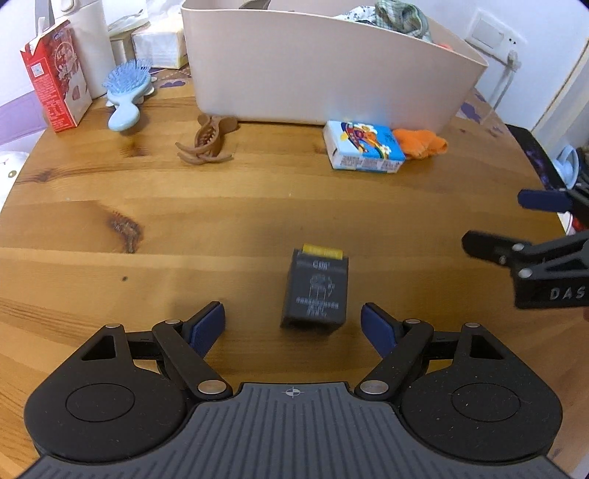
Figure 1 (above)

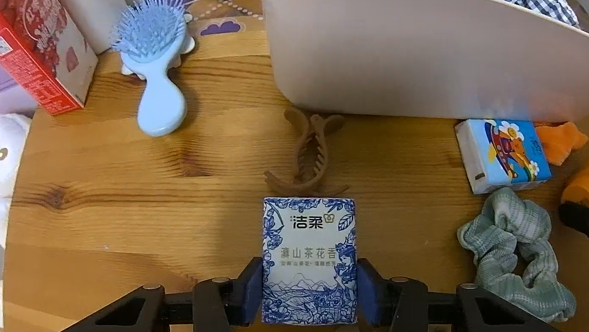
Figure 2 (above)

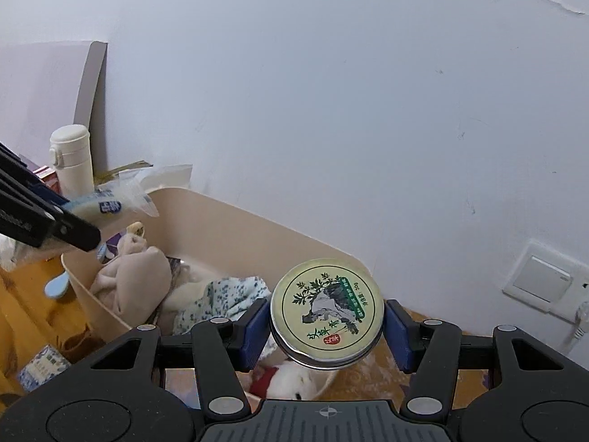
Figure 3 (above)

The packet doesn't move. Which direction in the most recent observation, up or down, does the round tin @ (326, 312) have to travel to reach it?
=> Up
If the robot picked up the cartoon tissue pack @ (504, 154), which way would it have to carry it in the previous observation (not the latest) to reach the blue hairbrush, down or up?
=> Up
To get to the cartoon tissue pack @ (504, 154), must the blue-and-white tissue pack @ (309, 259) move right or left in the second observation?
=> Right
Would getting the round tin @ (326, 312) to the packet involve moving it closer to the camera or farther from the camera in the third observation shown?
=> Farther
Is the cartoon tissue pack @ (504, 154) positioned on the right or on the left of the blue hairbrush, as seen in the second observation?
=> Right
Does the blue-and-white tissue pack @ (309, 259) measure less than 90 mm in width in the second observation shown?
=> Yes
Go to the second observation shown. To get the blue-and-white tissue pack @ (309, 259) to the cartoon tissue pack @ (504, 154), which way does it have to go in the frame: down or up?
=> Up
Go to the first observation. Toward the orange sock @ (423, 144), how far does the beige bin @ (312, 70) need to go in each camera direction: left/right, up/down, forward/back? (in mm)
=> Right 112 mm, down 40 mm, forward 49 mm
